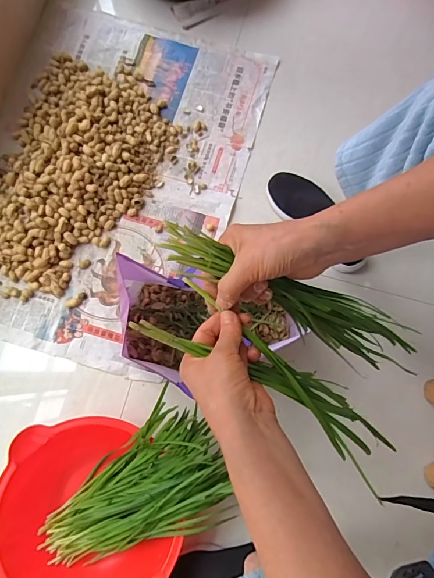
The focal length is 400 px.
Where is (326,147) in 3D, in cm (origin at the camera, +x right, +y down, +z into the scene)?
(24.3, -31.2, 87.4)

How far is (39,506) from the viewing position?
66.1 cm

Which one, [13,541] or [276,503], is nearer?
[276,503]

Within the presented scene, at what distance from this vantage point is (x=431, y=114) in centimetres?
38.1

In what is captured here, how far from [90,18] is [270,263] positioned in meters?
0.895

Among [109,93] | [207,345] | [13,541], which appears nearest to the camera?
[207,345]

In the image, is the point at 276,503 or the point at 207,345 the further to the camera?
the point at 207,345

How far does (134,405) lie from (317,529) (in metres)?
0.527

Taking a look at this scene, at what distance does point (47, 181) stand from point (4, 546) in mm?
634

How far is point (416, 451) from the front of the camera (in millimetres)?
735

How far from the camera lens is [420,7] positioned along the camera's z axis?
96.1 centimetres

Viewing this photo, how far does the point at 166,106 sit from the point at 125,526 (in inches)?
31.88

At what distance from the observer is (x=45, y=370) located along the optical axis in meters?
0.739

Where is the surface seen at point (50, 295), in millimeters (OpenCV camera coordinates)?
(-324, 13, 771)

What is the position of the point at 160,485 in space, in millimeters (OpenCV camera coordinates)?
(-88, 307, 615)

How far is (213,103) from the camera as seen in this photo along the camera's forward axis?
87.2cm

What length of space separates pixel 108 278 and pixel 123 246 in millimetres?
70

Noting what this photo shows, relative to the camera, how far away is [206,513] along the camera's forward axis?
23.53 inches

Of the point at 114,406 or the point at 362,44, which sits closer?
the point at 114,406

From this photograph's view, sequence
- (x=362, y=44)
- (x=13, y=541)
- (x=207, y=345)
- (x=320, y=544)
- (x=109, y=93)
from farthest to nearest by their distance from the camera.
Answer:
(x=362, y=44) > (x=109, y=93) > (x=13, y=541) > (x=207, y=345) > (x=320, y=544)

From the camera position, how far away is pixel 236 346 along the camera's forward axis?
33.8cm

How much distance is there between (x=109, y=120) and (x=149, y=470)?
684 mm

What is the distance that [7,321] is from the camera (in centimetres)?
76.2
